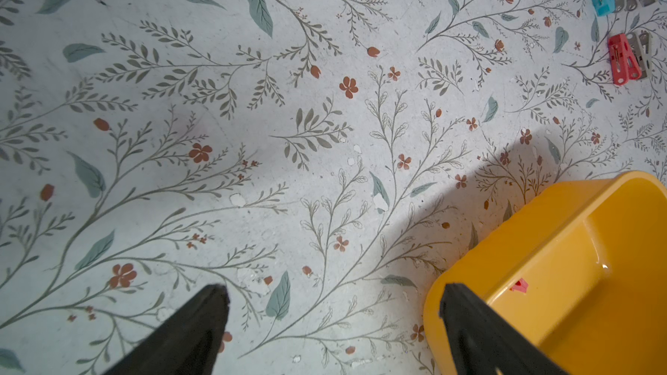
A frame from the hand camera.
The axial distance from the jaws to the red clothespin near (624, 63) is 25.6 centimeters.
The axial distance from the jaws to the yellow tray near (611, 309) is 10.6 centimeters.
From the hand's current position, the yellow tray near (611, 309) is to the right.
